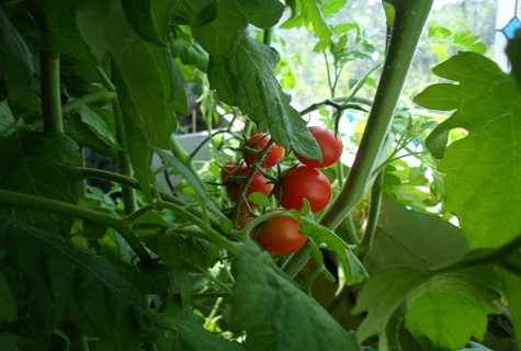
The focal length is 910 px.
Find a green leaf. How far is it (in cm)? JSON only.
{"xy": [261, 94], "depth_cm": 44.9}
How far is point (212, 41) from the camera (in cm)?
39.4
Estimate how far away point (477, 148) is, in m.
0.446
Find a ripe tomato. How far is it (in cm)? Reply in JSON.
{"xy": [305, 189], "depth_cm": 56.4}
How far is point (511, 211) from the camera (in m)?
0.445
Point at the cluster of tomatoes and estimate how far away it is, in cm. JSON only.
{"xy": [282, 185], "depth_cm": 58.4}
